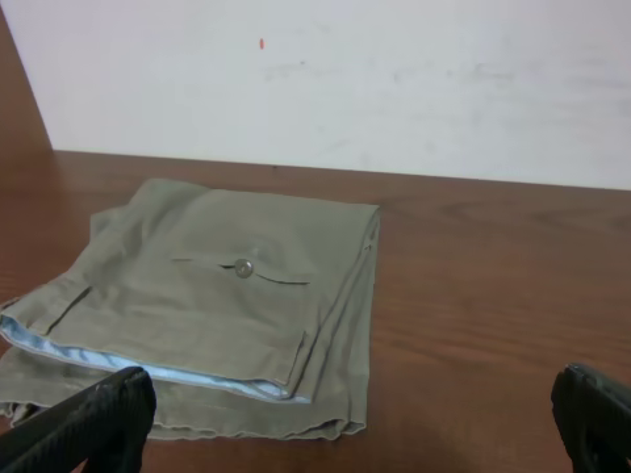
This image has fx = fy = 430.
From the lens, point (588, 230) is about 46.5 cm away.
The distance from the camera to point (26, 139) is 67.9 cm.
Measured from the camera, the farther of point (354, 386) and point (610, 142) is point (610, 142).
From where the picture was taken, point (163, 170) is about 63.4 cm away.
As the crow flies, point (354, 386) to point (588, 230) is 35.5 cm.
